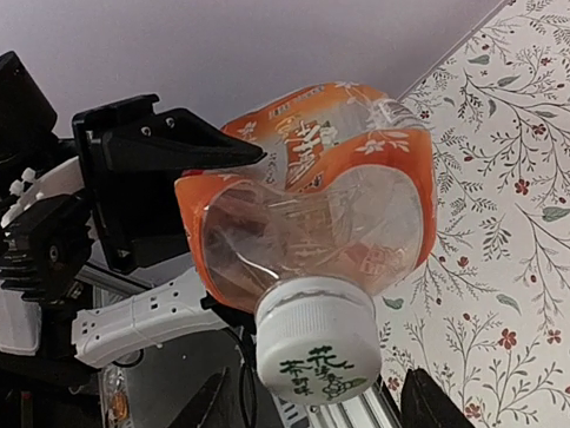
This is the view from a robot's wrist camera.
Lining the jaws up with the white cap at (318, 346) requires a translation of 0.0 cm right and 2.3 cm up.
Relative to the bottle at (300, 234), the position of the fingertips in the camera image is lower.
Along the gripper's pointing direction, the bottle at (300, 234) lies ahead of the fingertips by 4.0 cm.
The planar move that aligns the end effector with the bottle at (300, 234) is 0.4 cm left and 2.3 cm up.
